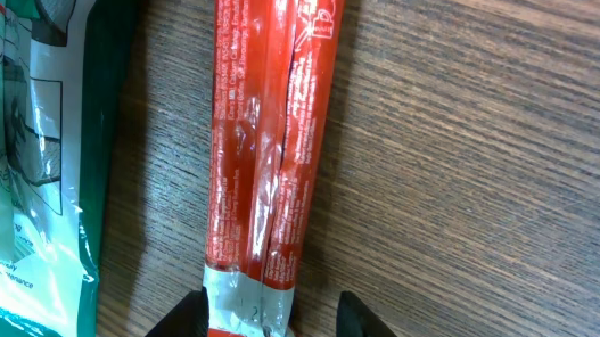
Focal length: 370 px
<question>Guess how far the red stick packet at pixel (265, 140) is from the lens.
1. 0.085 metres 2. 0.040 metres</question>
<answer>1</answer>
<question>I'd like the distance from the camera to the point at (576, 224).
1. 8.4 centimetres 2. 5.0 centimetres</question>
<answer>1</answer>
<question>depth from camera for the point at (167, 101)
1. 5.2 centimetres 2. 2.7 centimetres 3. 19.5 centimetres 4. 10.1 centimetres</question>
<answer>4</answer>
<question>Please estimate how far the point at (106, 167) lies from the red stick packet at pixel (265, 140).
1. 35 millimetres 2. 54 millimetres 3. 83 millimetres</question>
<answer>2</answer>
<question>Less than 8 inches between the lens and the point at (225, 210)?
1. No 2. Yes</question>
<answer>2</answer>
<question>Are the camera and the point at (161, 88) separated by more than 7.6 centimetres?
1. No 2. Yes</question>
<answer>2</answer>
